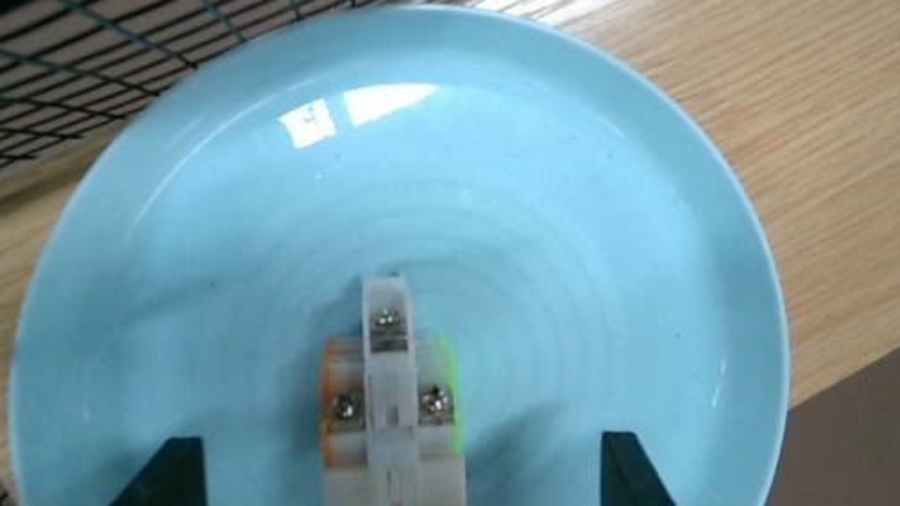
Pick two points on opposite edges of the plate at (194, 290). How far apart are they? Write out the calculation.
True size ~ 18.3 cm
Edges: (24, 308), (782, 308)
Apparent size = 782 - 24 = 758 px
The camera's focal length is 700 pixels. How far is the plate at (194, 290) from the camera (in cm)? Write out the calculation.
Distance from the camera = focal length * true size / apparent size = 700 * 18.3 / 758 = 16.9 cm
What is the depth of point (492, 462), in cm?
18.9
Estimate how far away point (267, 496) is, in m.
0.174
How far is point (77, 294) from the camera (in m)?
0.158
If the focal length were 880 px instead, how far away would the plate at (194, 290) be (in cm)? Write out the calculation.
Distance from the camera = focal length * true size / apparent size = 880 * 18.3 / 758 = 21.2 cm
